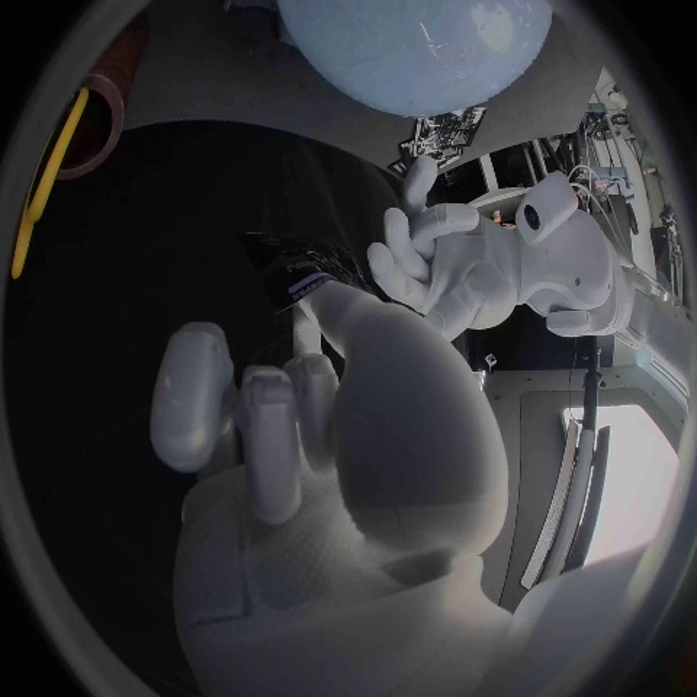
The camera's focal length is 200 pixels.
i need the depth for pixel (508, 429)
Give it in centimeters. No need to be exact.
156
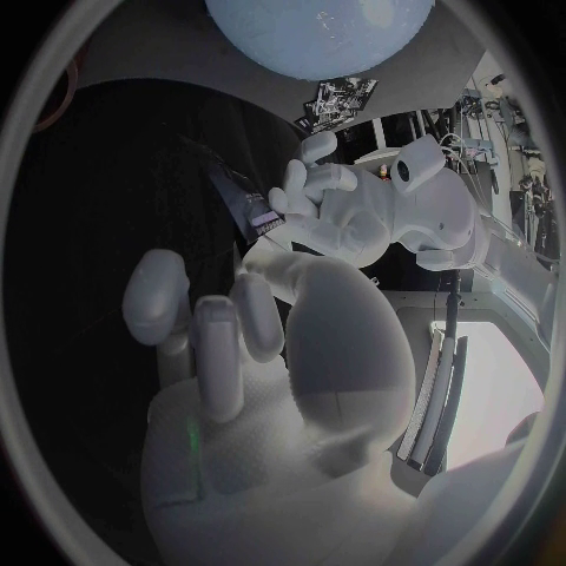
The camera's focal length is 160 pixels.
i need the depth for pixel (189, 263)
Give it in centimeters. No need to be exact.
53
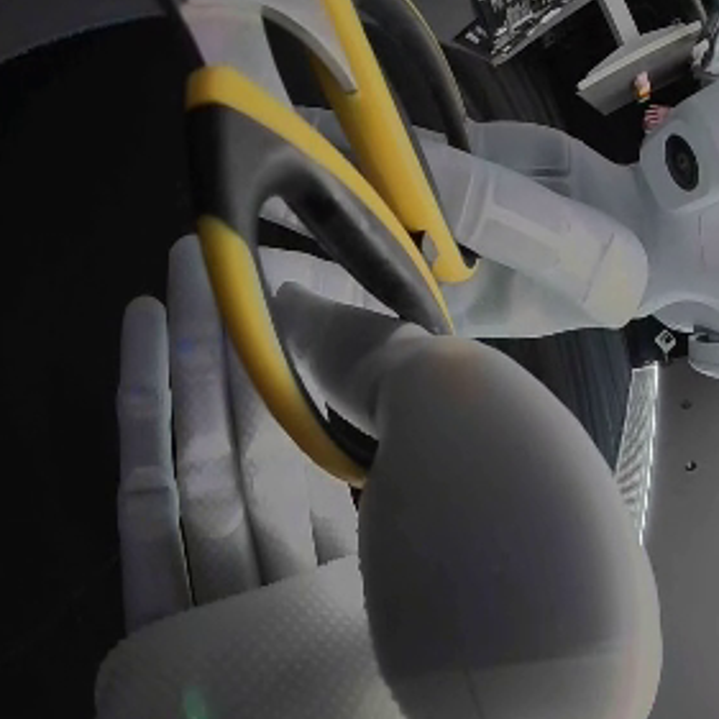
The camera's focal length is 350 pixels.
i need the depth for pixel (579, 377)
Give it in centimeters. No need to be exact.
143
